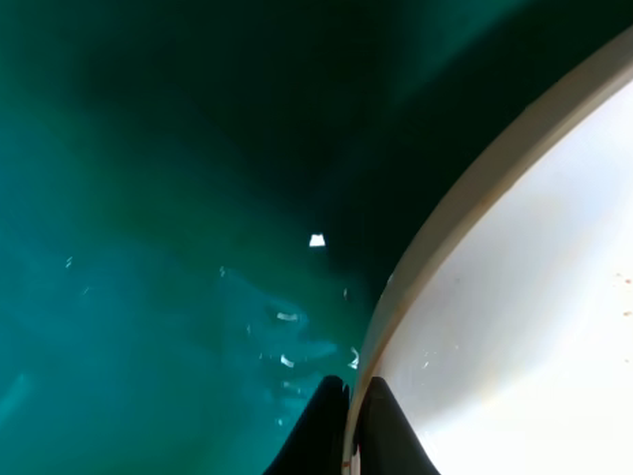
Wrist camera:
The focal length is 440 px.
The distance from the tray at [118, 199] to the spot at [600, 456] is 15 centimeters.
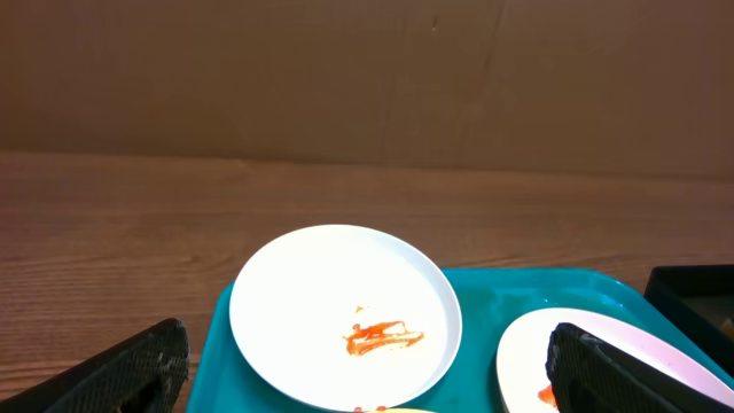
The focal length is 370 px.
The distance from the cardboard wall at [367, 79] to the spot at [632, 45] is 44 centimeters.
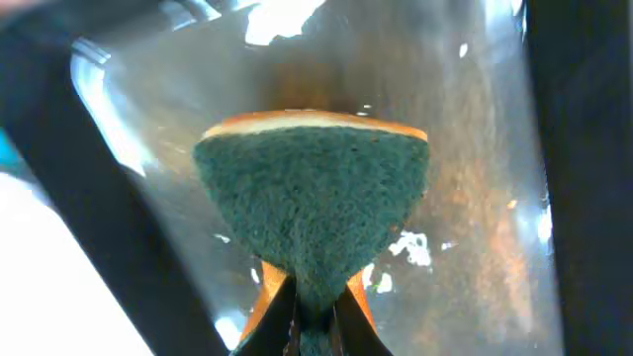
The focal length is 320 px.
The distance from the narrow black tray at [495, 148] to the green-and-orange sponge at [312, 193] is 10 centimeters.
